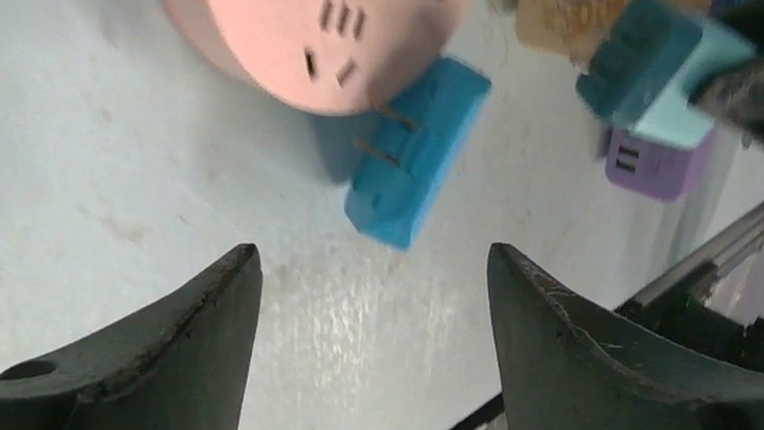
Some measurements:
Query: Suppose the plug at (x=430, y=115) is pushed on its right side, camera view. Does it slide toward the pink round socket at (x=311, y=0)?
Result: yes
Query: If the pink round socket at (x=311, y=0) and the plug at (x=430, y=115) traded places in a tray, with the plug at (x=430, y=115) moving to where the pink round socket at (x=311, y=0) is, which way in the image would the plug at (x=430, y=115) move, right or left?
Result: left
